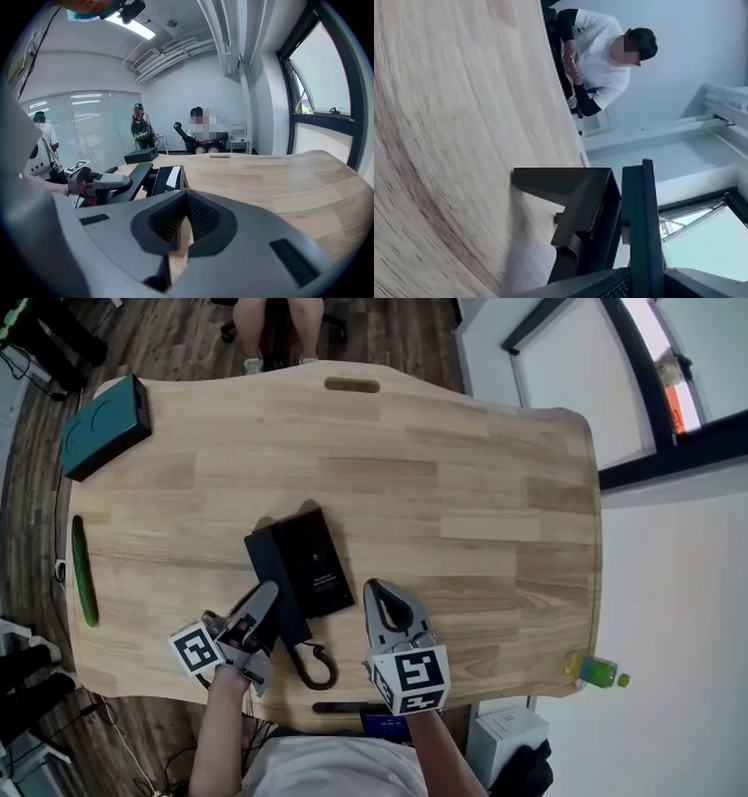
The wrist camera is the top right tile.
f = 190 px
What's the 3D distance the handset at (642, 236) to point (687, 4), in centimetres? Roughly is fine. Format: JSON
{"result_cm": 257}
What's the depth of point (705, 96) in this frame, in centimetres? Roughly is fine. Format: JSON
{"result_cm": 191}
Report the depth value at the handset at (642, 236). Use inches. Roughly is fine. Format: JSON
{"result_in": 4}
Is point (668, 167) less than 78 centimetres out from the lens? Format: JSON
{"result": false}
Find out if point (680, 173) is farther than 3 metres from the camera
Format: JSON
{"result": false}
